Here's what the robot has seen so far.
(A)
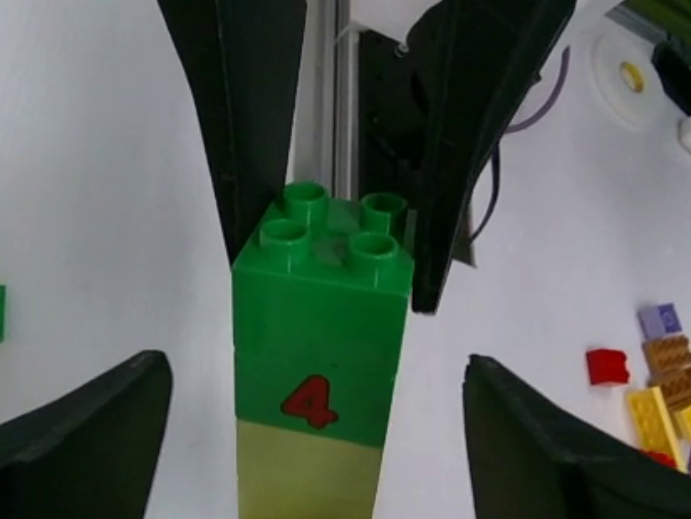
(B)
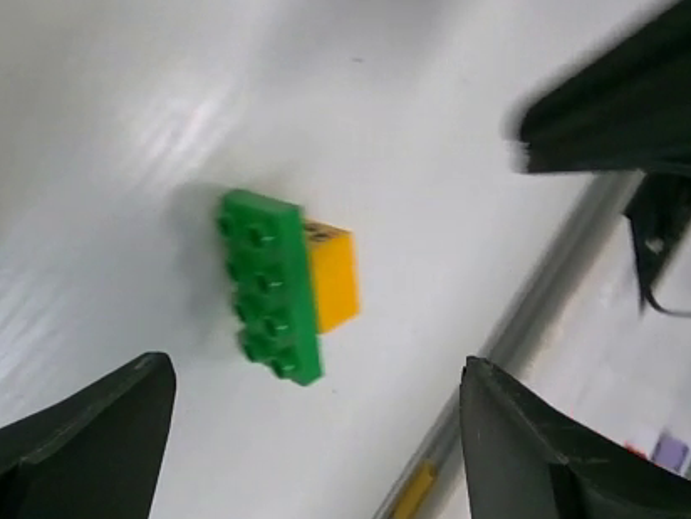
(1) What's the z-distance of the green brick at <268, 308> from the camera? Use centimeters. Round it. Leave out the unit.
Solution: 22
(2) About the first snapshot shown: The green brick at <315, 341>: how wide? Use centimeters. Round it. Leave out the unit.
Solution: 3
